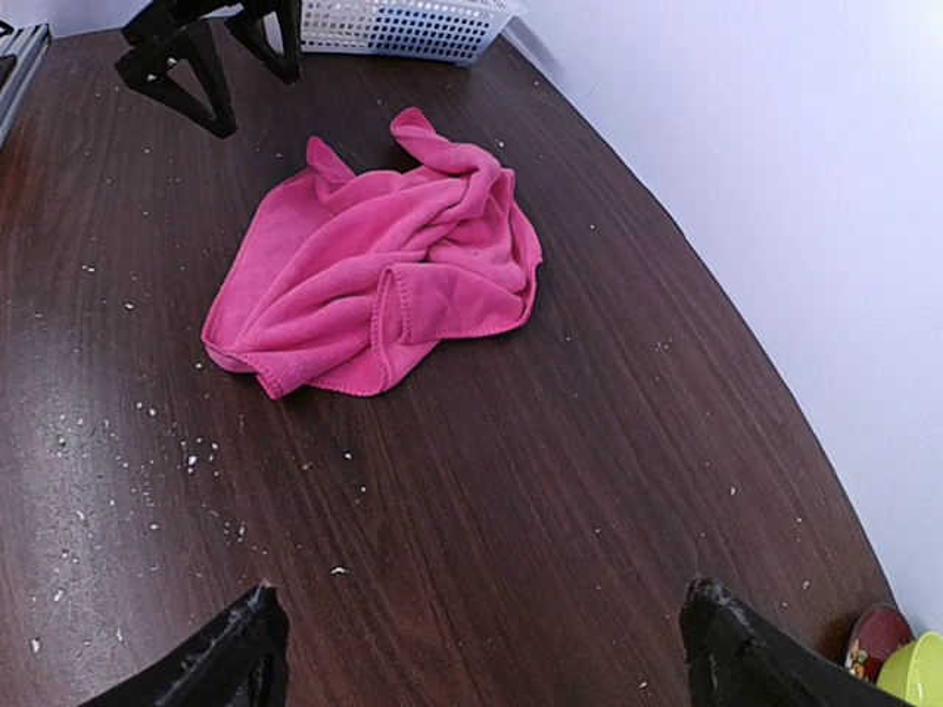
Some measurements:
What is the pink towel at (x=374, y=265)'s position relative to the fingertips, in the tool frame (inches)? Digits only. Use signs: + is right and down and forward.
[-2.7, -0.5, 9.4]
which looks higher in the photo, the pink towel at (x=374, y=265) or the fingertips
the pink towel at (x=374, y=265)
